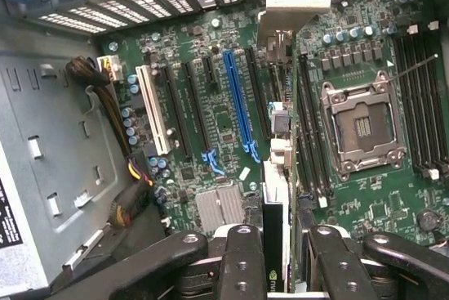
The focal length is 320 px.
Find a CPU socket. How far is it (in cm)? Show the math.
Location: (362, 124)
Edges: (355, 86), (371, 166)
Span in pixels = √((371 − 355)² + (166 − 86)²) = 82 px
Real span ≈ 8.3 cm
Depth = focal length × real span / span in pixels = 320 × 8.3 / 82 = 32.4 cm
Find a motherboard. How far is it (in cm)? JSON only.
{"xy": [198, 87], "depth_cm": 31.2}
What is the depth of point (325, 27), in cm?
31.1
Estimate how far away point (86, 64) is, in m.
0.24
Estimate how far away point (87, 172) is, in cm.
24.8
